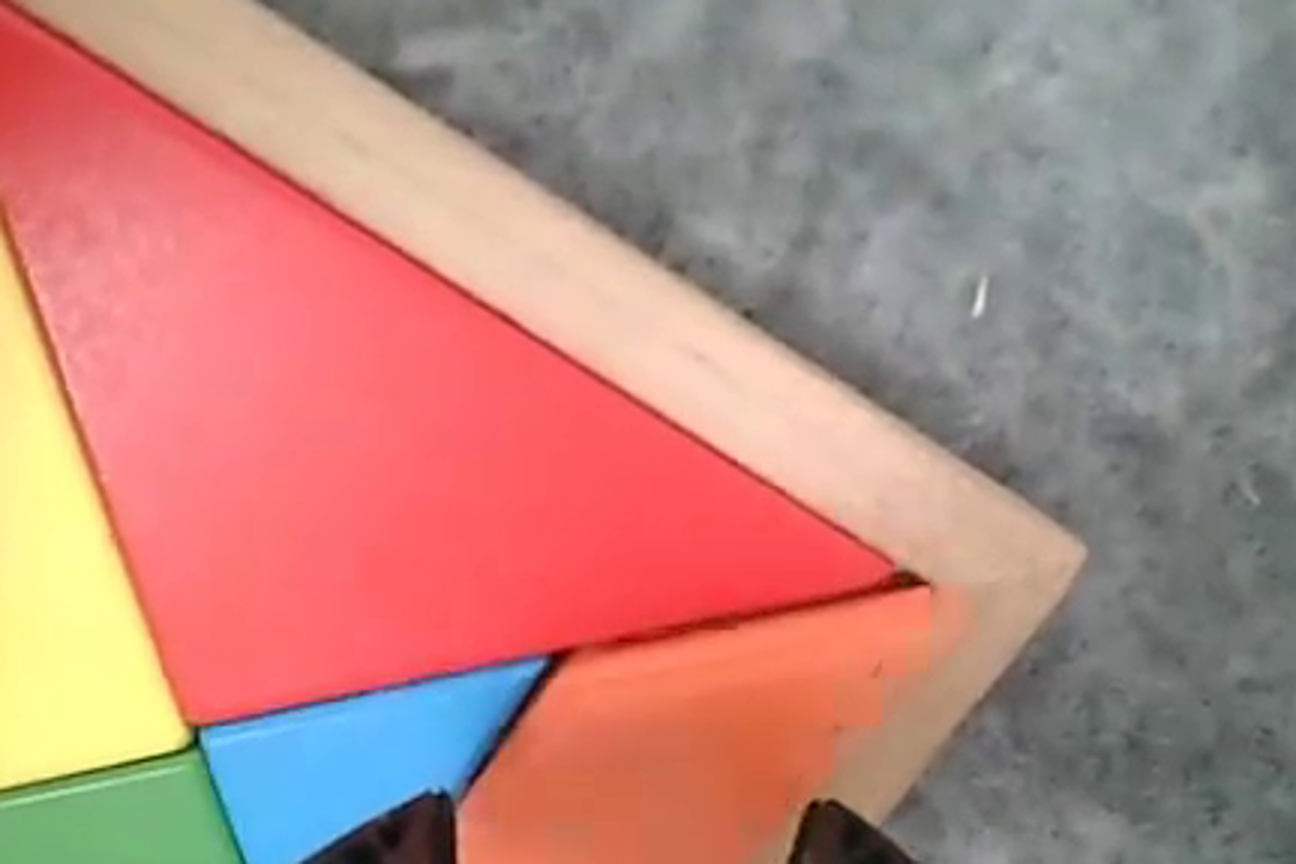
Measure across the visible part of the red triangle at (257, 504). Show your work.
Physical size ≈ 4.4 cm
Edge pixels: (162, 656), (412, 261)
Size in the image = √((412 - 162)² + (656 - 261)²) = 467 px
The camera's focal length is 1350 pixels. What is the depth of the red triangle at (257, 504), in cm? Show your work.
Depth = focal length · physical size / size in the image = 1350 · 4.4 / 467 = 12.7 cm
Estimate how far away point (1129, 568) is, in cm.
13.2
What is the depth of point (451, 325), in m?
0.117
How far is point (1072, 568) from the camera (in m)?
0.123
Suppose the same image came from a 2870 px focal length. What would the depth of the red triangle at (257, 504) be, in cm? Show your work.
Depth = focal length · physical size / size in the image = 2870 · 4.4 / 467 = 27.0 cm
